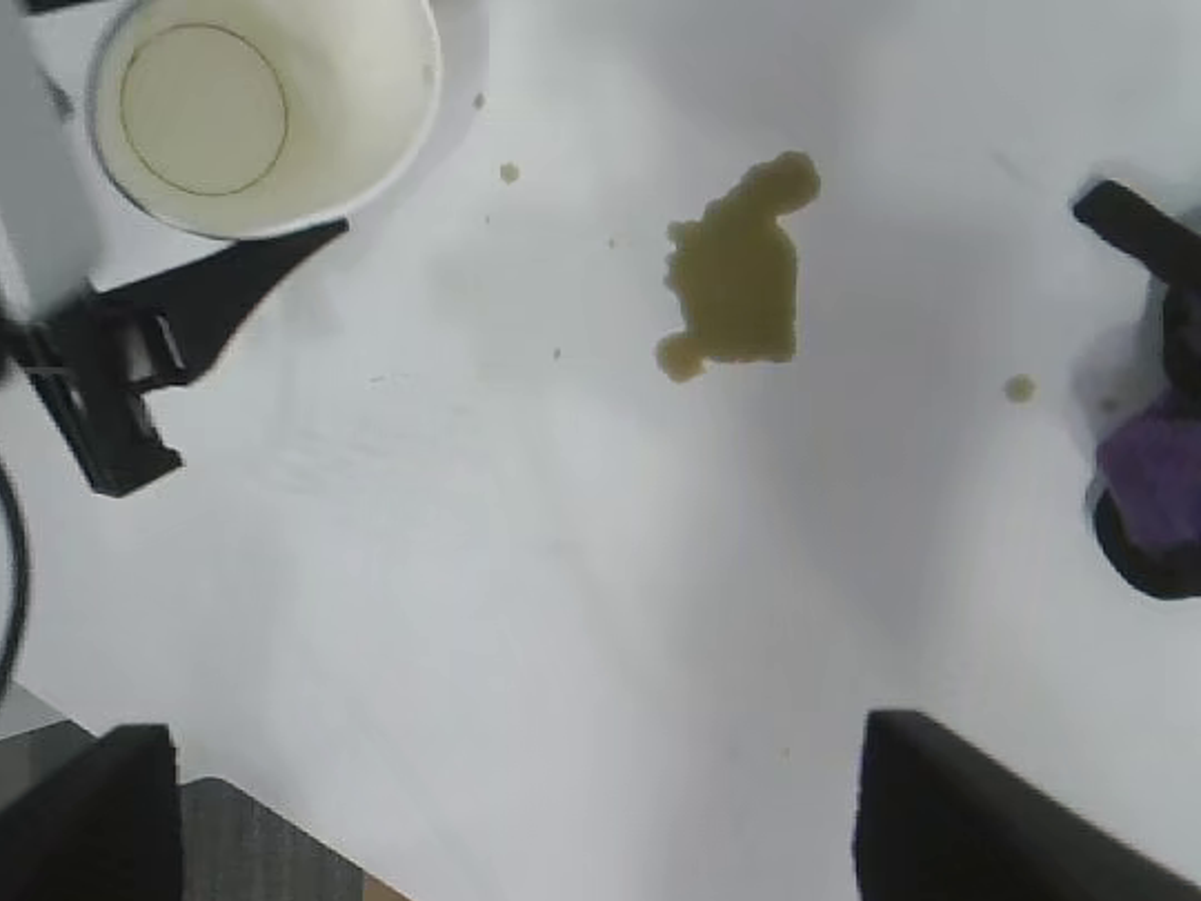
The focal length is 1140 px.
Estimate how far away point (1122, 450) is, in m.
0.246
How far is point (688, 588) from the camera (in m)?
0.363
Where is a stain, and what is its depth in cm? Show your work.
Location: (739, 265)
Edge pixels: (729, 362), (747, 171)
Size in pixels = sqrt((747 - 729)^2 + (362 - 171)^2) = 192 px
True size: about 5.5 cm
Depth = focal length * true size / size in pixels = 1140 * 5.5 / 192 = 32.7 cm
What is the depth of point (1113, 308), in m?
0.275
